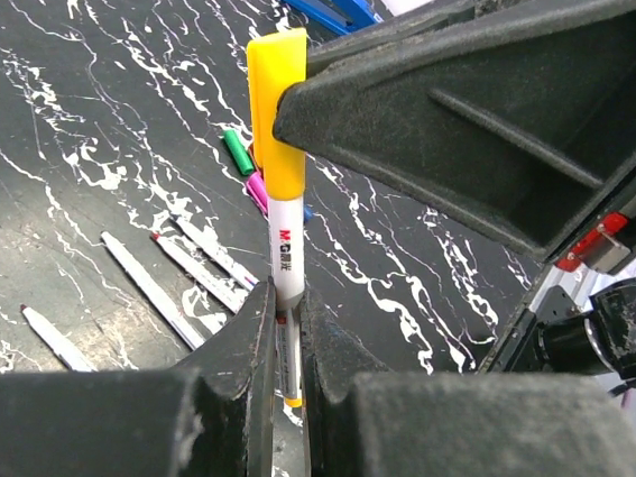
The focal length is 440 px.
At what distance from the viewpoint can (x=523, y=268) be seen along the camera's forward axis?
0.545 m

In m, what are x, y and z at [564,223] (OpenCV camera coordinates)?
(0.063, -0.004, 0.116)

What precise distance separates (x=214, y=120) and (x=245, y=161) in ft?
0.169

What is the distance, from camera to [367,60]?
0.098 meters

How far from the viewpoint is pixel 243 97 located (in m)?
0.426

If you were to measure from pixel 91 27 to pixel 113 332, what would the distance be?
26.8cm

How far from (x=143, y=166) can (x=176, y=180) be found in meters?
0.027

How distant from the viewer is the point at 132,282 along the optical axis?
0.955ft

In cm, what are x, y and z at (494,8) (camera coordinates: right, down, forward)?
(4.3, -5.6, 11.0)

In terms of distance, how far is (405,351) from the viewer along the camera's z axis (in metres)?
0.390

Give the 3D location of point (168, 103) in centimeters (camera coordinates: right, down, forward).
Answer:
(-12.9, -11.6, 37.4)

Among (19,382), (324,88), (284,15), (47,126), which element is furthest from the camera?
(284,15)

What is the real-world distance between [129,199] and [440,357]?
11.84 inches

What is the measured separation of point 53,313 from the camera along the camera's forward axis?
0.843ft

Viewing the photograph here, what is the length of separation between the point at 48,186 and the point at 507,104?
0.958 ft

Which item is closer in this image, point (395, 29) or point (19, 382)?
point (19, 382)

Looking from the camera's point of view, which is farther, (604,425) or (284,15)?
(284,15)

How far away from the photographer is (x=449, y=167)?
114 millimetres

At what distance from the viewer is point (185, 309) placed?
0.992 feet

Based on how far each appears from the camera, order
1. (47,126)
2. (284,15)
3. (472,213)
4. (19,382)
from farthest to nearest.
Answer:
(284,15) → (47,126) → (472,213) → (19,382)

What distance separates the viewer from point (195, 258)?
324 mm

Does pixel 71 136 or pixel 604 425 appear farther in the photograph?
pixel 71 136

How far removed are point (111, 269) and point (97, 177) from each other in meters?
0.072
